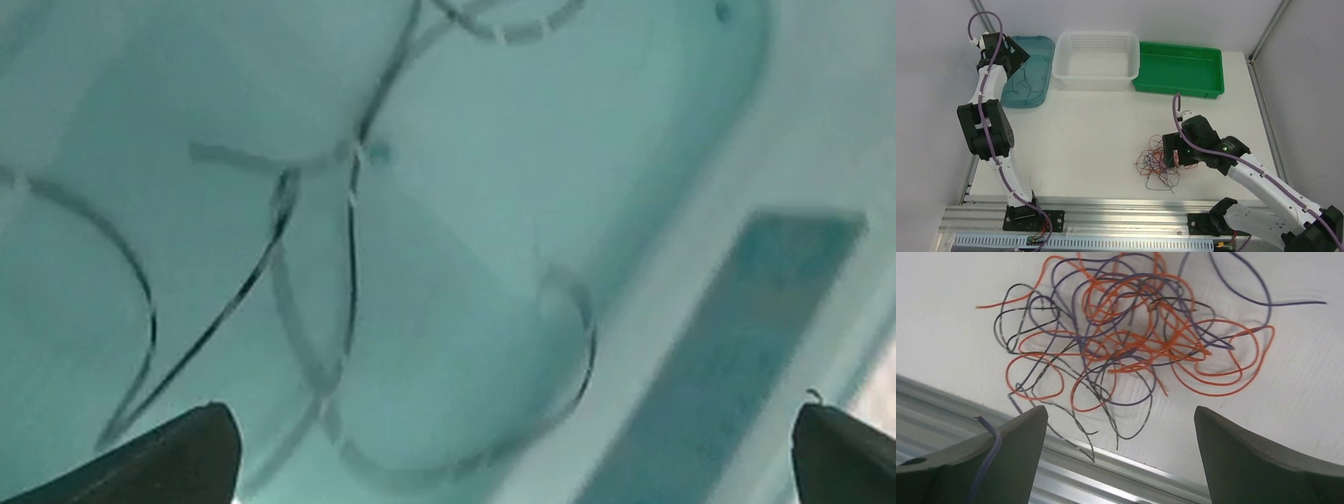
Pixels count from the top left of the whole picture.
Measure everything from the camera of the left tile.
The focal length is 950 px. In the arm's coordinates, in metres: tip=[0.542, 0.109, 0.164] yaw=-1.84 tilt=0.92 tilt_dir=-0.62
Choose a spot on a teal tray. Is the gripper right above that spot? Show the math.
Teal tray: pixel (885, 180)
Going straight down, the gripper lands at: (286, 363)
Gap right in the image ≈ 0.164 m
Gap up in the image ≈ 0.055 m
Image right, in the arm's axes = (cos(yaw), sin(yaw)) = (cos(-1.84), sin(-1.84)) = (-0.266, -0.964)
Image up, in the arm's axes = (-sin(yaw), cos(yaw)) = (0.964, -0.266)
Move = gap right * image right + gap up * image up = 0.164 * (-0.266, -0.964) + 0.055 * (0.964, -0.266) = (0.009, -0.173) m
New position = tip + move = (0.542, 0.109) + (0.009, -0.173) = (0.551, -0.064) m
Distance to move = sqrt(0.009^2 + (-0.173)^2) = 0.173 m
Lined up (within 0.02 m)? 0.173 >= 0.02, so no
